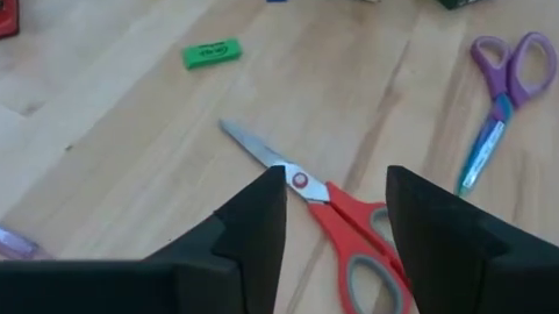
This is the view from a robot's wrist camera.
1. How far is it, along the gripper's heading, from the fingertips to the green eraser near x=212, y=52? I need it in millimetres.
In the pointing direction, the distance still to close between the jaws and the green eraser near x=212, y=52 is 227 mm.
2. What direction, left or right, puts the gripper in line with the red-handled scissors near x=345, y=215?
The lateral correction needed for the red-handled scissors near x=345, y=215 is to the right.
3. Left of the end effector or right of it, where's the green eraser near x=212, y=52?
Relative to the gripper, the green eraser near x=212, y=52 is on the left.
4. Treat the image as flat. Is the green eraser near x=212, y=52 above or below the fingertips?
In the image, the green eraser near x=212, y=52 is above the fingertips.
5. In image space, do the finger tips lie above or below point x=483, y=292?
In the camera image, the finger tips are above point x=483, y=292.
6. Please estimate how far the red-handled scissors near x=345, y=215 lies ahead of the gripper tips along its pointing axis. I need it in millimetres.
Looking down the gripper's axis, the fingertips are behind the red-handled scissors near x=345, y=215 by 114 mm.
